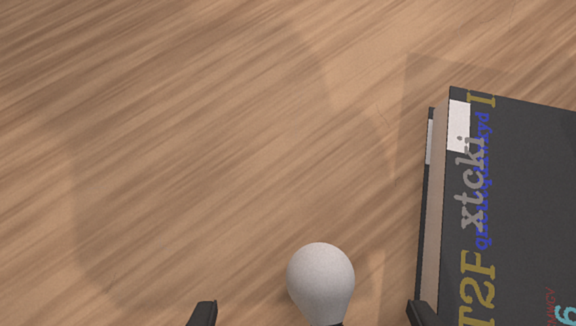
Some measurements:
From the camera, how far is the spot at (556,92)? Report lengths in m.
0.161m
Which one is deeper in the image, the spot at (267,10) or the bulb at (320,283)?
The spot at (267,10)
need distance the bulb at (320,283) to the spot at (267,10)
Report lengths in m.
0.140m
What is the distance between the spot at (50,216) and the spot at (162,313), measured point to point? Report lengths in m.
0.063m
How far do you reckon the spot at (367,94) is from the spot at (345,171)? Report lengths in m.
0.042m
